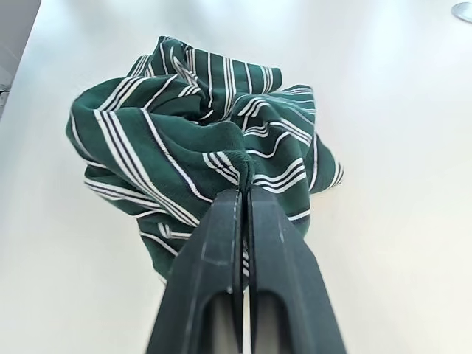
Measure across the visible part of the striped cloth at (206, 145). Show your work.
Actual span ≈ 17.3 cm
Edges: (93, 190), (314, 103)
Span in pixels = √((314 - 93)² + (190 - 103)²) = 238 px
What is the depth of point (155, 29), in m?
0.343
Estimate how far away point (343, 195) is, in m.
0.162
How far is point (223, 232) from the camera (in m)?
0.068
